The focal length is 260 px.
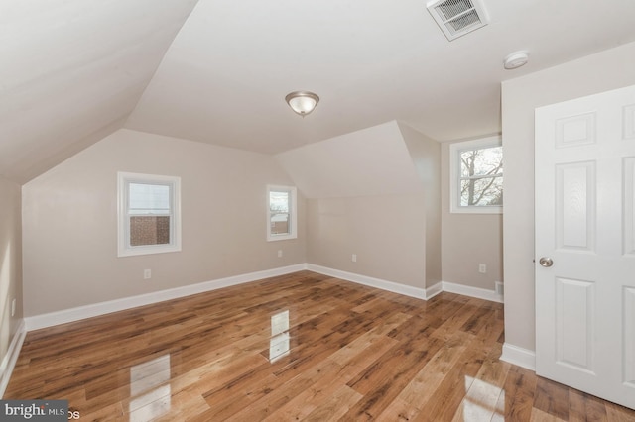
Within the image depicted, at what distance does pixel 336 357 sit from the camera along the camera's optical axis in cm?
237

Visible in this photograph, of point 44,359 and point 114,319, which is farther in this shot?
point 114,319

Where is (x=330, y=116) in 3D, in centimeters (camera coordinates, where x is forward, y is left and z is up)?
(314, -16, 114)

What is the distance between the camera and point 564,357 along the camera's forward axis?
1.98 metres

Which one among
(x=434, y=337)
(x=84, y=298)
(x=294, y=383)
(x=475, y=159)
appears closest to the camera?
(x=294, y=383)

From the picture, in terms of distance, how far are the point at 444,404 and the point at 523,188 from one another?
180 centimetres

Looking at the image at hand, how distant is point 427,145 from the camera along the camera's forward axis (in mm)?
3936

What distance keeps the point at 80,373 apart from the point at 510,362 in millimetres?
3595

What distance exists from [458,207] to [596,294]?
2.43 meters

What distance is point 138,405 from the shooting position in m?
1.78

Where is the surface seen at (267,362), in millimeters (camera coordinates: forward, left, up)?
(2289, 438, -1322)

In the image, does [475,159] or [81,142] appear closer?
[81,142]

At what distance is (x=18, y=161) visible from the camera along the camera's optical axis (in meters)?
2.06

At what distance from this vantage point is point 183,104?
2.75m

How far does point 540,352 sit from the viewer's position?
208cm

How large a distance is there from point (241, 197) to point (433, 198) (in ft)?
10.6

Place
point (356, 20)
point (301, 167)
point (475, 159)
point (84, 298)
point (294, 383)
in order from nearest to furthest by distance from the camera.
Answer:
point (356, 20) < point (294, 383) < point (84, 298) < point (475, 159) < point (301, 167)

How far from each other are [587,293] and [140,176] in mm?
4891

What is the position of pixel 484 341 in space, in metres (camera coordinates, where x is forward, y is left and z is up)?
(2.65, -1.69, -1.32)

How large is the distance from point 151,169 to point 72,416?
2.95m

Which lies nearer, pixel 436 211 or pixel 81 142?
pixel 81 142

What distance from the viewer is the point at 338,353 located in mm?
2432

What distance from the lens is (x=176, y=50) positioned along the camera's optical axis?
5.91ft
